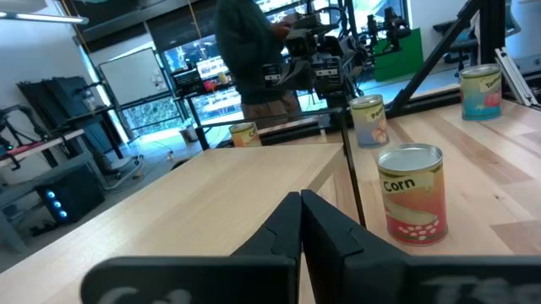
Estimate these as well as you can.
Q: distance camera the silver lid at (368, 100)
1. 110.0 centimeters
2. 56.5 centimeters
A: 2. 56.5 centimeters
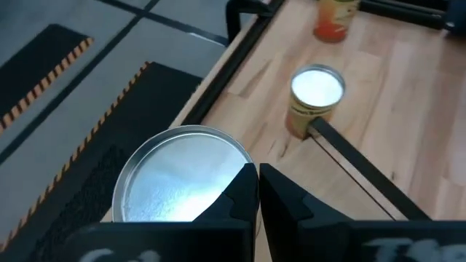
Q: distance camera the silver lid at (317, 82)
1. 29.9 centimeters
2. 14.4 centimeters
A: 1. 29.9 centimeters
